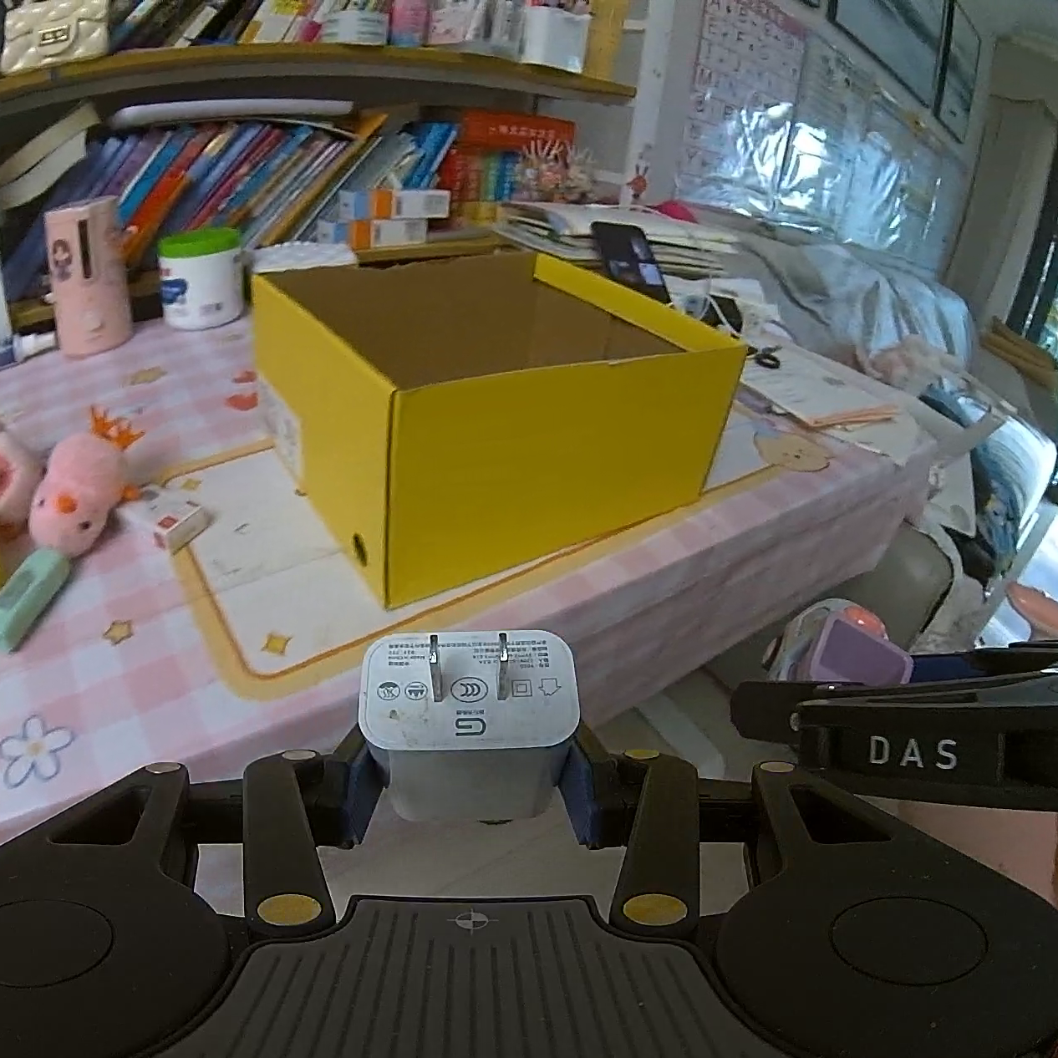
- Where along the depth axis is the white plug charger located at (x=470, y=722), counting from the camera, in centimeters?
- I'd estimate 11.4 cm.
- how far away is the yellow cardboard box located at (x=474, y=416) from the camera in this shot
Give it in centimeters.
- Somewhere near 26.2 cm.
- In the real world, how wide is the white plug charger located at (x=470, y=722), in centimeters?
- 4.1 cm, roughly.
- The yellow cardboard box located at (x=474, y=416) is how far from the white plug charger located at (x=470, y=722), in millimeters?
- Roughly 176 mm in a straight line.
